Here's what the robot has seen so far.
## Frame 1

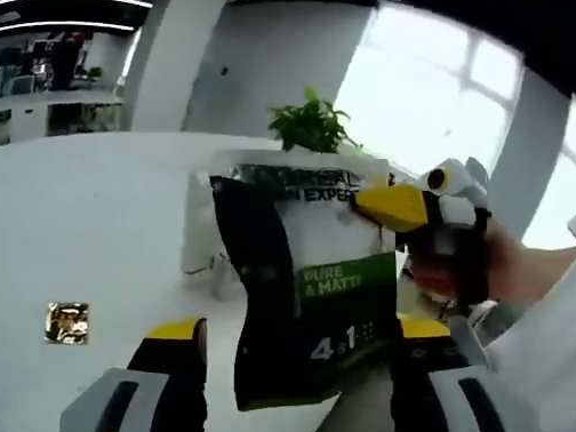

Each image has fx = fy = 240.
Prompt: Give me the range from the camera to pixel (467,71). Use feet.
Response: 4.8

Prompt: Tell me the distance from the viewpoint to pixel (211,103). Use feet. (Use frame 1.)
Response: 9.7

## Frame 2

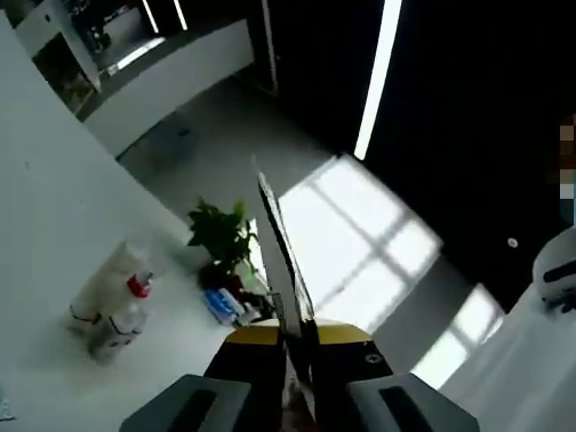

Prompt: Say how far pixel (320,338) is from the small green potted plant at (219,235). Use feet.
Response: 3.2

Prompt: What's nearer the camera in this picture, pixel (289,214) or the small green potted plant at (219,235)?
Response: small green potted plant at (219,235)

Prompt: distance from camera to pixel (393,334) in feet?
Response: 6.9

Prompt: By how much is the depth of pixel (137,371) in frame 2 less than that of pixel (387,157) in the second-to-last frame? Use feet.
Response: 6.1

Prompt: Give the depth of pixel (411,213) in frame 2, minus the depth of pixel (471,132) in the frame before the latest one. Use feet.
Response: 3.3

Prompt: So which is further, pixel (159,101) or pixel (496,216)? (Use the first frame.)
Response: pixel (159,101)

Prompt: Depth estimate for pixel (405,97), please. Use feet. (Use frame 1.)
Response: 6.2

